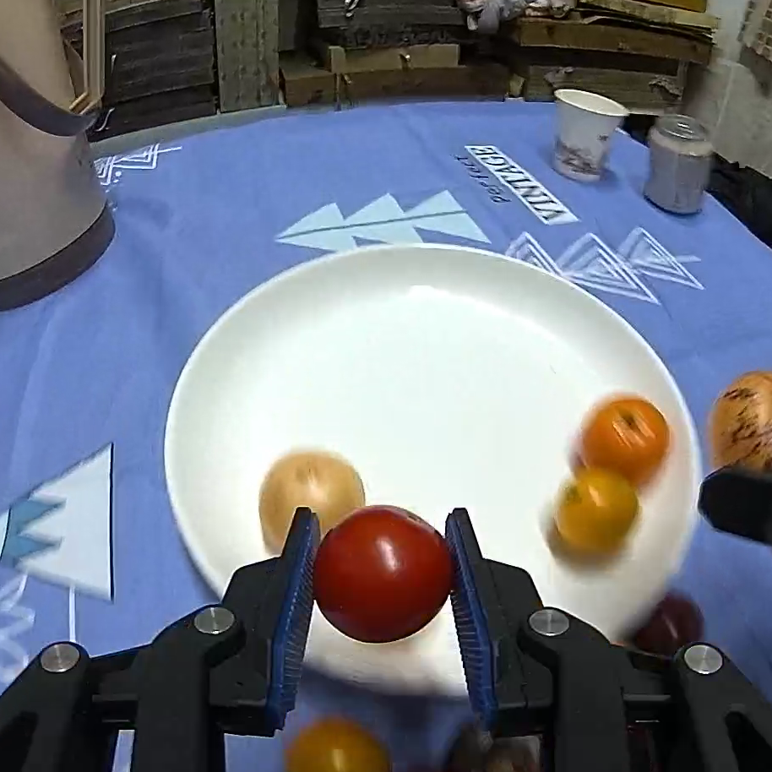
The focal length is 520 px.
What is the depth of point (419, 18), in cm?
108.5
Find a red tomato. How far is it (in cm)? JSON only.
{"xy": [383, 573], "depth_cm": 10.0}
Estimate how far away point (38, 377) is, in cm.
29.7
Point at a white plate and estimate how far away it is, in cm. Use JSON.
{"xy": [381, 324], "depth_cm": 31.1}
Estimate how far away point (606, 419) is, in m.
0.22
